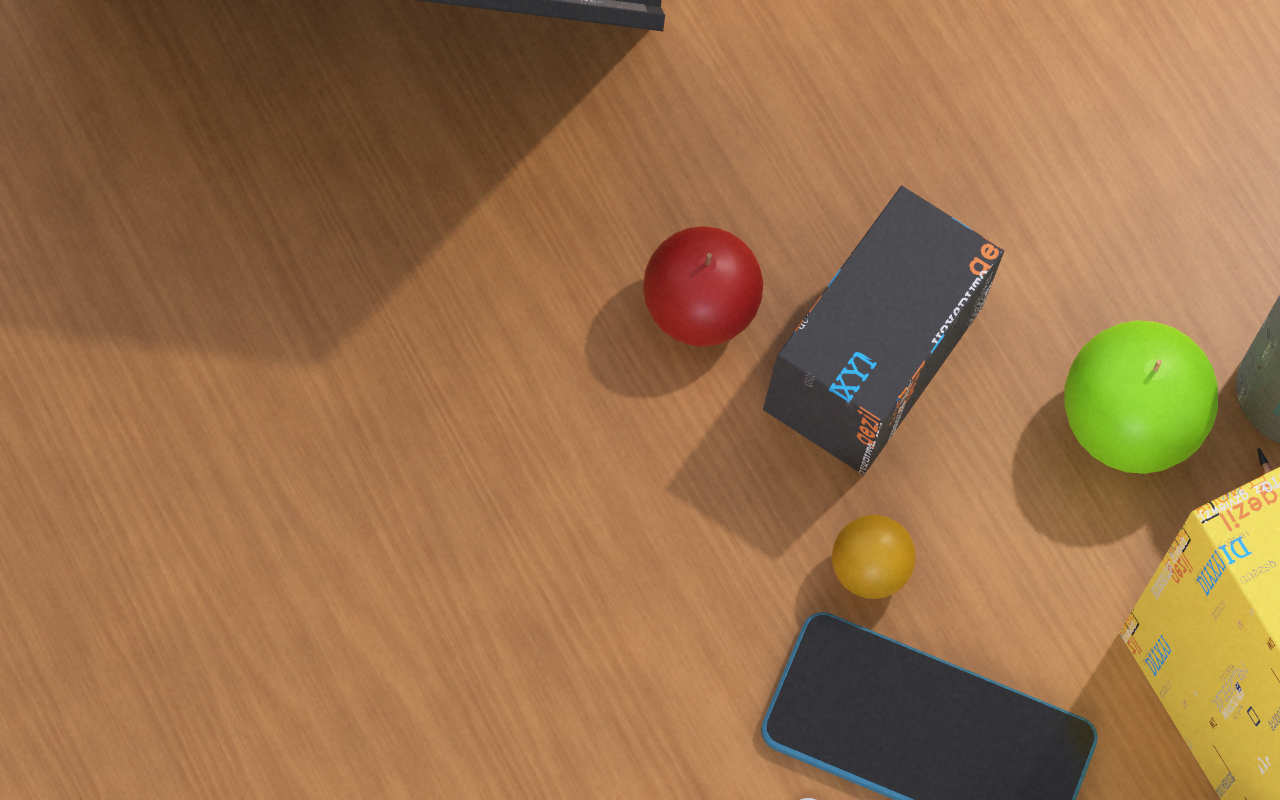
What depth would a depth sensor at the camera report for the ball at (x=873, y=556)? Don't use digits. One hundred seventy-eight centimetres.
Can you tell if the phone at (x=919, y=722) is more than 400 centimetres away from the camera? No.
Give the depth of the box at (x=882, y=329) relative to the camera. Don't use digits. One hundred seventy-nine centimetres.
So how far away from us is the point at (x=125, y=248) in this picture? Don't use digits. One hundred eighty-six centimetres.
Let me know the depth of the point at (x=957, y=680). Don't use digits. One hundred seventy-nine centimetres.
